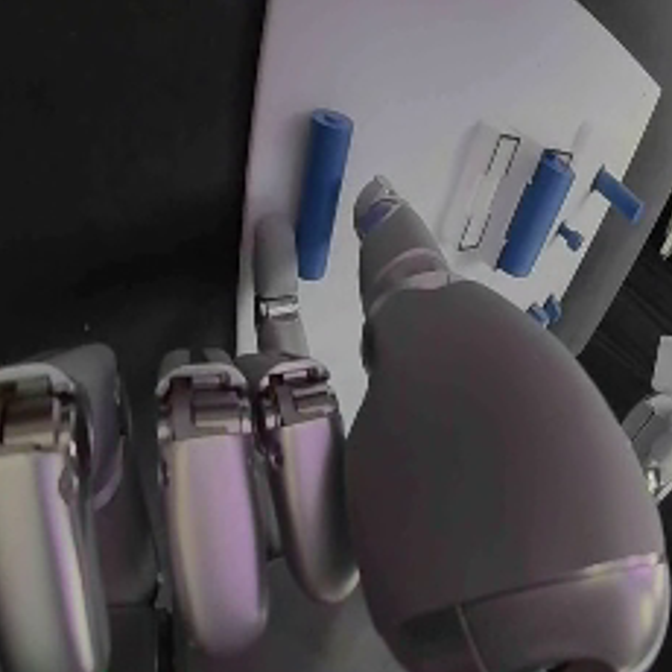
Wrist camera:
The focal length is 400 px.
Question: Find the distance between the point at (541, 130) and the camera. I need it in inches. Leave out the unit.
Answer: 7.7

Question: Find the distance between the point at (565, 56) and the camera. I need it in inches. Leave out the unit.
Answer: 6.7

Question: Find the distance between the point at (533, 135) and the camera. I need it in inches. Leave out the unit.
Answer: 7.6

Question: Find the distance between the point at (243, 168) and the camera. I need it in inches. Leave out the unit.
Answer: 4.9

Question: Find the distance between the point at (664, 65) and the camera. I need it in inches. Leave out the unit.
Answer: 10.0

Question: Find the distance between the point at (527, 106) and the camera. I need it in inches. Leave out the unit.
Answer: 7.0

